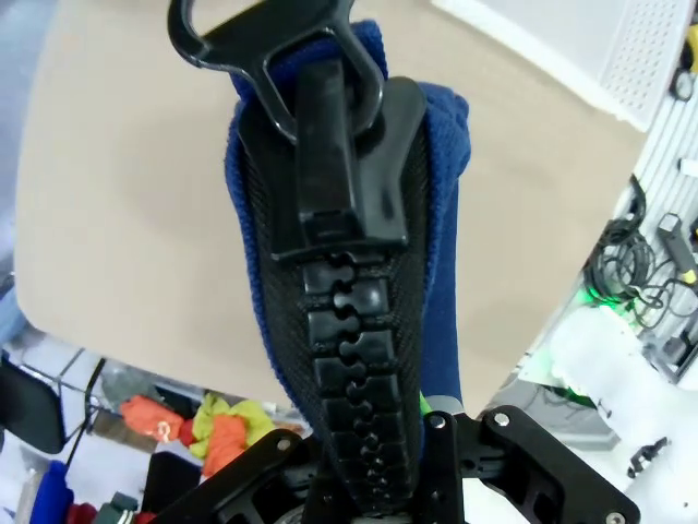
Seen from the camera, point (181, 209) lies at a depth of 12.5 inches.
Seen from the camera, point (532, 178) lies at a depth of 13.6 inches.
Seen from the camera, point (135, 320) lies at a depth of 14.2 inches.
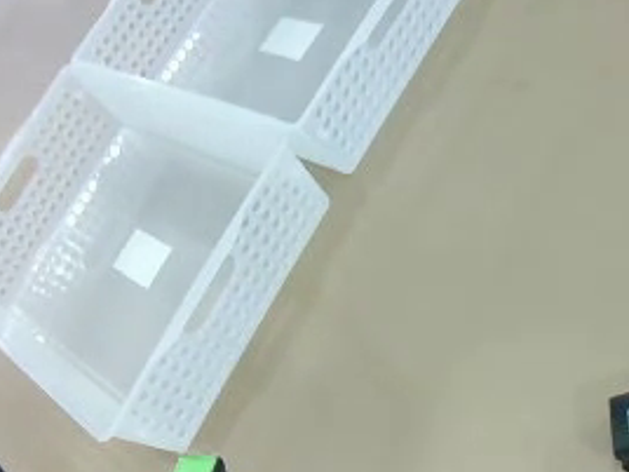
Seen from the camera, point (118, 31) lies at a depth of 28.0 inches.
Seen from the camera, point (397, 127) lies at a depth of 22.3 inches.
Seen from the camera, point (5, 228) lies at a depth of 27.2 inches.
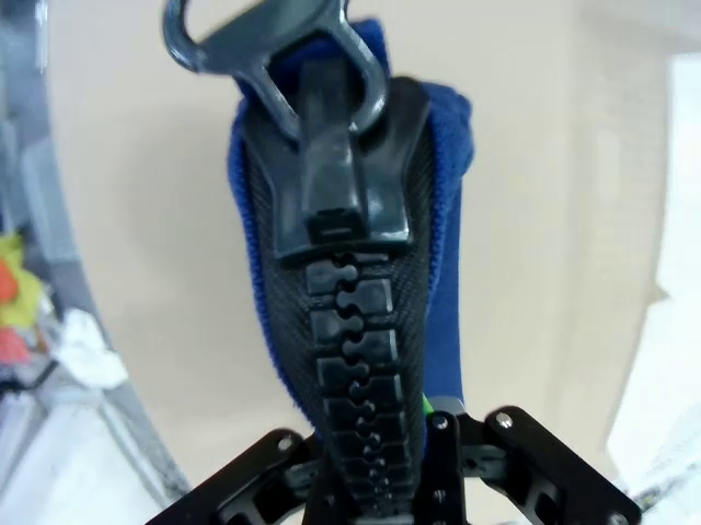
Seen from the camera, point (365, 124) lies at a depth of 2.6 inches.
Seen from the camera, point (587, 388) lies at a depth of 12.3 inches.
Seen from the camera, point (643, 149) lies at a depth of 8.9 inches.
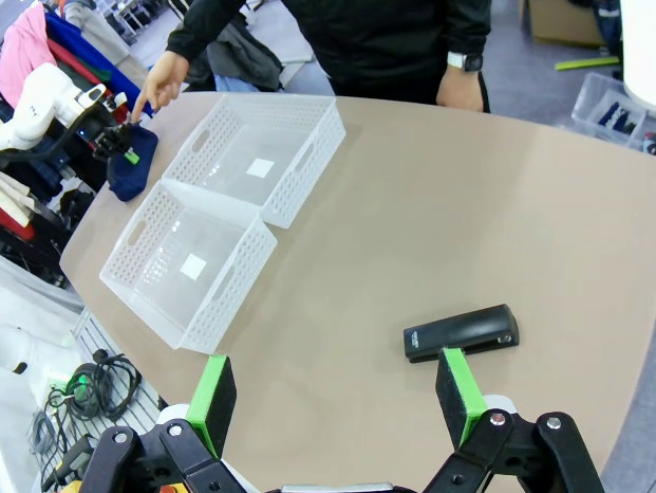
Seen from the camera, point (266, 25) lies at a depth of 128.0 inches.
Seen from the camera, point (125, 216) lies at a depth of 31.6 inches.
Seen from the camera, point (585, 470) lies at a depth of 2.6 inches.
